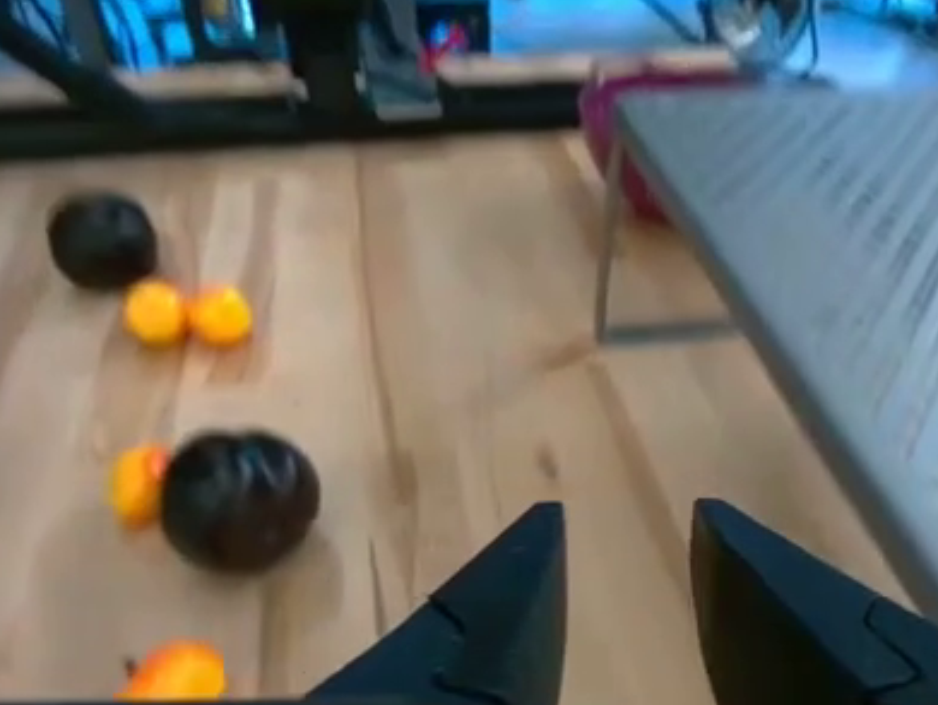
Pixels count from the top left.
Going to the dark ball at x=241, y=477 and then back again, does the gripper move leftward first, in the camera's view? -> yes
Reading the image from its top edge downward, does the dark ball come before the small orange fruit at x=155, y=304? -> no
To slip past the dark ball without contact, should the gripper travel along the left or right part of the frame? -> right
